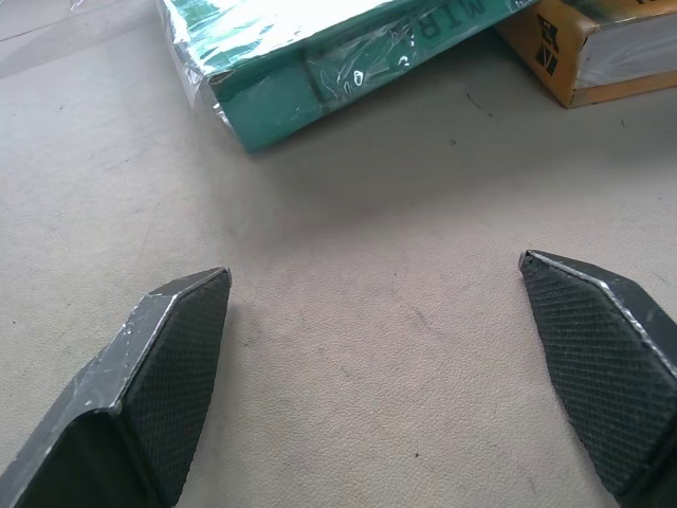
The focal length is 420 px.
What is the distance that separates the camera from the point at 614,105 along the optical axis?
0.423 feet

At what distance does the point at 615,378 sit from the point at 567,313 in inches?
0.65

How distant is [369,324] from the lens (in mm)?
101

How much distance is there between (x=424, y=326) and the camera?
99mm

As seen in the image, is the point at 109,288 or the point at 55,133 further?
the point at 55,133

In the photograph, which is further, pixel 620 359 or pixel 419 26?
pixel 419 26

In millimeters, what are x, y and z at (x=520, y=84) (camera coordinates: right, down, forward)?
(62, -58, 140)

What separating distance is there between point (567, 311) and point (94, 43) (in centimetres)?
24.8

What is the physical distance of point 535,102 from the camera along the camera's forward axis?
0.13 meters

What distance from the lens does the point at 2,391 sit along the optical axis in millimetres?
101

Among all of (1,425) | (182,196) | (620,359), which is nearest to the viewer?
(620,359)

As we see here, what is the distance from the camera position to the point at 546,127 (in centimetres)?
12.8

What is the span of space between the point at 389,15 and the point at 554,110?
0.06 m

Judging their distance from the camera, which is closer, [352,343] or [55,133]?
[352,343]

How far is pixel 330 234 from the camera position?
0.12m

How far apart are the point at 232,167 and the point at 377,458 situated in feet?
0.32

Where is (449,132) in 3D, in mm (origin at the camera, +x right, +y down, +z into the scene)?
(35, -39, 133)

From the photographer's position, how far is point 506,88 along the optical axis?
139mm

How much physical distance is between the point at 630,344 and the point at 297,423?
2.51 inches

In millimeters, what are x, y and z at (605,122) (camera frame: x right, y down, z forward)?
(82, -41, 126)

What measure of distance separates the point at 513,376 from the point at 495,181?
0.06m

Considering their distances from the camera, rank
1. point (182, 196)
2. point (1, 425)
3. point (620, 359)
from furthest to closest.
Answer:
point (182, 196), point (1, 425), point (620, 359)

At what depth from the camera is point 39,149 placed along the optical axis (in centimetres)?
16.0
